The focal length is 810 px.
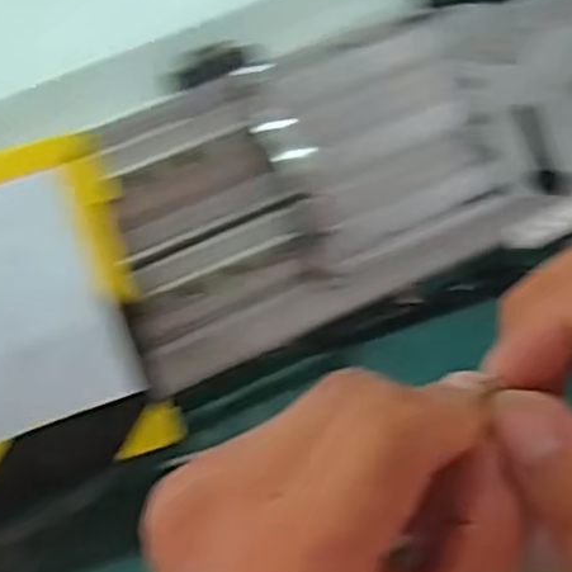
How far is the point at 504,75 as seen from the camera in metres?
0.408

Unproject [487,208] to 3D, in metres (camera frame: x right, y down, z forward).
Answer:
(0.111, -0.042, 0.438)

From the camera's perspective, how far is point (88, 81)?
1.351 feet

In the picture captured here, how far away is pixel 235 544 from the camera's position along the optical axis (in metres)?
0.186

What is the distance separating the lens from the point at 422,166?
16.89 inches

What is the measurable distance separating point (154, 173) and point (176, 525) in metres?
0.219

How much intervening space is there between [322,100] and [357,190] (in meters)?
0.053

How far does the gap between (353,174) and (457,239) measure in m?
0.071

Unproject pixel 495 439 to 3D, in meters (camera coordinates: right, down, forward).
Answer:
(0.054, 0.040, 0.207)

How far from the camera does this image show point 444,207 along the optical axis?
17.24 inches

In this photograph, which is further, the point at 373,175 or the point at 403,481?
the point at 373,175

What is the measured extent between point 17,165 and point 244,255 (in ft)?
0.378

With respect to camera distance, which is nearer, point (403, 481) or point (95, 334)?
point (403, 481)

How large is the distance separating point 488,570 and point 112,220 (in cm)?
23.8

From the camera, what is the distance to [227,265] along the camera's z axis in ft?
1.349

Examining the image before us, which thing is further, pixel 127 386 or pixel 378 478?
pixel 127 386

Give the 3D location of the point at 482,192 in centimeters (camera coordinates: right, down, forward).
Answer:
(10.7, -5.1, 43.5)

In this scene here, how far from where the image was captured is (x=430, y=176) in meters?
0.432

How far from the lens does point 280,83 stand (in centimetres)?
38.8

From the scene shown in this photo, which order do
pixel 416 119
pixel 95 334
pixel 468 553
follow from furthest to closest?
pixel 416 119 > pixel 95 334 > pixel 468 553

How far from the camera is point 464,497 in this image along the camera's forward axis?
206mm

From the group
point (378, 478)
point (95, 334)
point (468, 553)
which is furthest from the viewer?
point (95, 334)

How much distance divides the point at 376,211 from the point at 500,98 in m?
0.087
